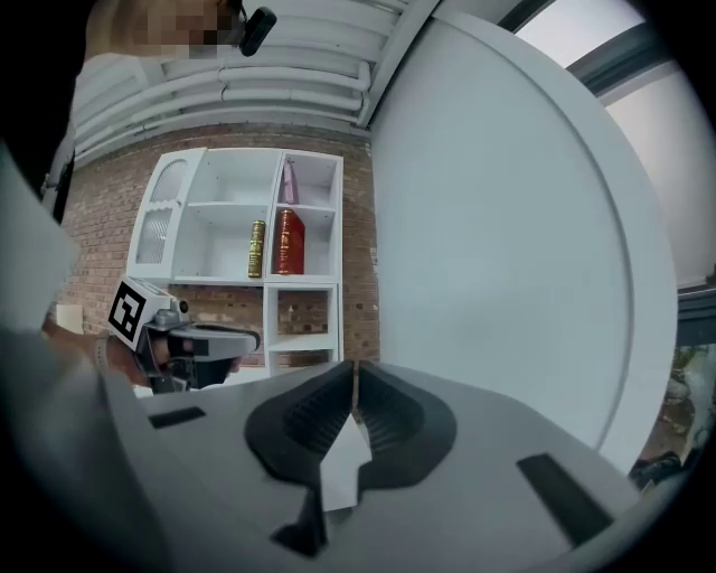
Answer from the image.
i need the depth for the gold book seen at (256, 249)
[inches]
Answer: The gold book seen at (256, 249) sits about 22.9 in away.
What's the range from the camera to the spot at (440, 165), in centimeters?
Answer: I'd estimate 55.1 cm.
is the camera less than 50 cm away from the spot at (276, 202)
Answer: No.
